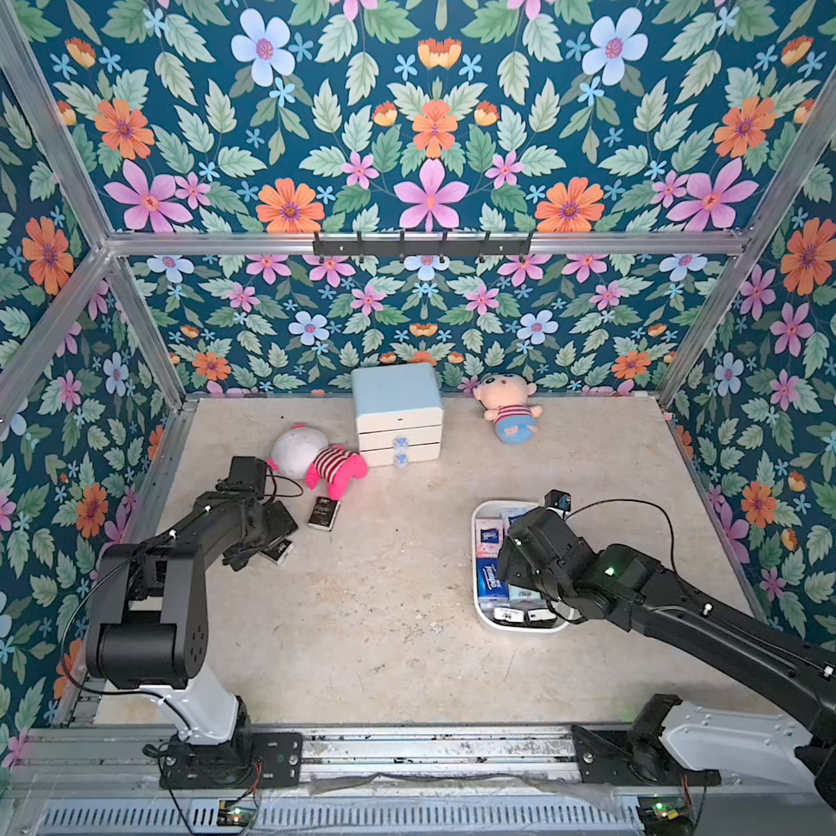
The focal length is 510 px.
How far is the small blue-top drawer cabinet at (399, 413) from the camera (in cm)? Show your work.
Actual span ≈ 21.1 cm
Edges: (394, 363), (404, 463)
Span in pixels = √((404 − 394)² + (463 − 363)²) = 100 px
Distance = focal length × actual span ÷ span in pixels = 510 × 21.1 ÷ 100 = 107.6 cm
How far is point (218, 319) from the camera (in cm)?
109.6
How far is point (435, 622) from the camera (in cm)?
88.7
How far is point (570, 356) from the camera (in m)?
1.18
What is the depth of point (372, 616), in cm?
89.8
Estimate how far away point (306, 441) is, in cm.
105.0
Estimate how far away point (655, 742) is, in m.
0.64
